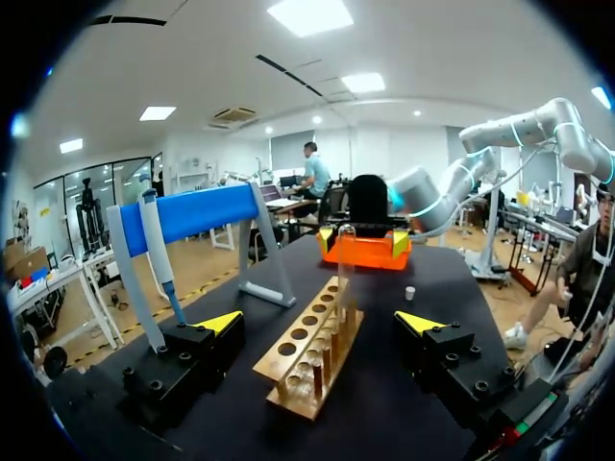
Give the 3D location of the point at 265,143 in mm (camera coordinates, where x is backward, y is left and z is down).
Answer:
(-5976, 1695, -3164)

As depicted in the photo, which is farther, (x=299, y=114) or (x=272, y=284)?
(x=299, y=114)

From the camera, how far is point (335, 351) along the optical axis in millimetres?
259

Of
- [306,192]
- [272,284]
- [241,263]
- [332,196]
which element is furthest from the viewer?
[306,192]

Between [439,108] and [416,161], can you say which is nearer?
[439,108]

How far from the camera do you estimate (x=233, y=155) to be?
4988 mm

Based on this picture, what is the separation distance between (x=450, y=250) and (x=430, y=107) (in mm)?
3852

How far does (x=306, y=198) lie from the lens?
2.703m

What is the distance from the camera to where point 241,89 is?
94.90 inches

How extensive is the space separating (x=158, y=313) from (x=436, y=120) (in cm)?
602.4

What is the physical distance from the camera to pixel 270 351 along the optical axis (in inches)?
8.18

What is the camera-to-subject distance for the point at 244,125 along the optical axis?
163.42 inches

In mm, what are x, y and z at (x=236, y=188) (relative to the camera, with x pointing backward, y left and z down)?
(-355, 152, -98)

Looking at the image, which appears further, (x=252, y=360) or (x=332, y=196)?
(x=332, y=196)

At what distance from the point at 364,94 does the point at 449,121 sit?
2.329 meters

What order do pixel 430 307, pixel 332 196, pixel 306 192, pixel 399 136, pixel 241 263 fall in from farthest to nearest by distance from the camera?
pixel 399 136, pixel 306 192, pixel 332 196, pixel 241 263, pixel 430 307

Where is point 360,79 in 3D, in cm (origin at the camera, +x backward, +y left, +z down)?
(-230.0, -64.3, -241.6)

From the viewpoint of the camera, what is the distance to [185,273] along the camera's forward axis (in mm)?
2292

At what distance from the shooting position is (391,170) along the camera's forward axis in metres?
4.776

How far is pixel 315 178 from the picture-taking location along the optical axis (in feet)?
8.748

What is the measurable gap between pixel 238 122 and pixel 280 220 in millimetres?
2749

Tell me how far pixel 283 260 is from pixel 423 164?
5.049 m

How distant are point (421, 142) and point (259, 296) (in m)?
5.364
